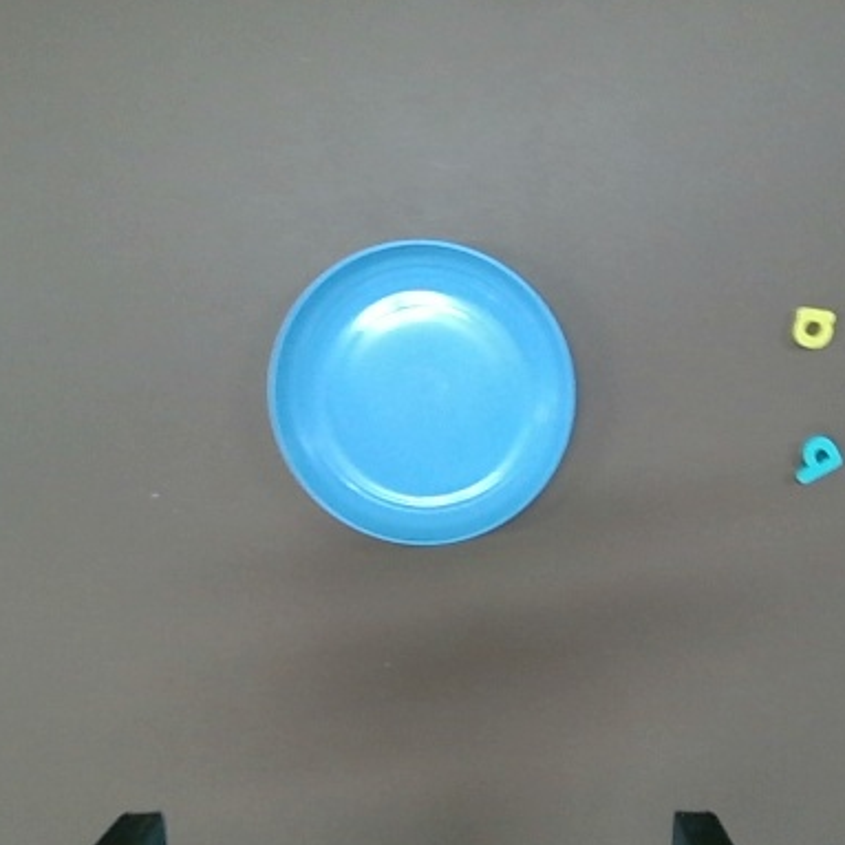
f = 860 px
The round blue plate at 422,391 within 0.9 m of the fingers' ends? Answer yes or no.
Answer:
Yes.
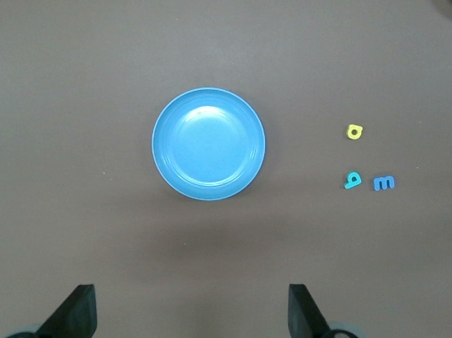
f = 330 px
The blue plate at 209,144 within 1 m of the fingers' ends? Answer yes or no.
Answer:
Yes.
